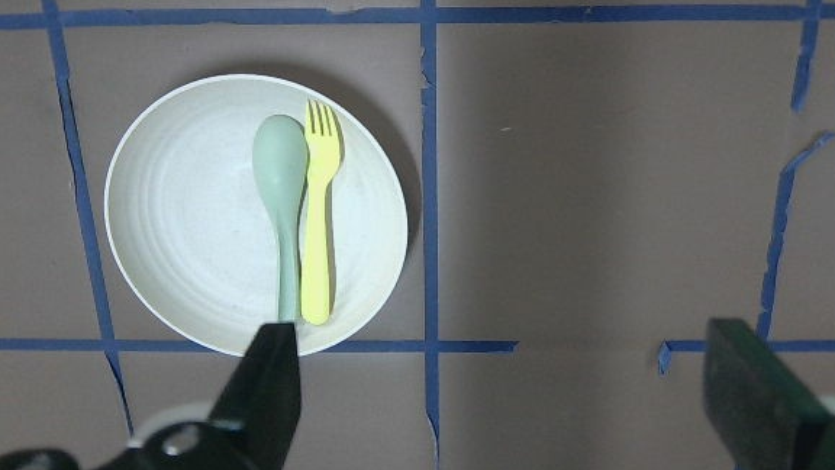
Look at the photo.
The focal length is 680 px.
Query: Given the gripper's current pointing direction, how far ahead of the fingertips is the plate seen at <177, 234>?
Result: 12 in.
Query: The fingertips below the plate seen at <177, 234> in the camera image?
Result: Yes.
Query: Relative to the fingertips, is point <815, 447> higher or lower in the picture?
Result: Lower.
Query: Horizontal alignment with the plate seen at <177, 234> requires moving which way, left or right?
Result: Left.
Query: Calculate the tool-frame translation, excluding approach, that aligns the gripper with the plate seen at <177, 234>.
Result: Left: 8 in, down: 3 in.
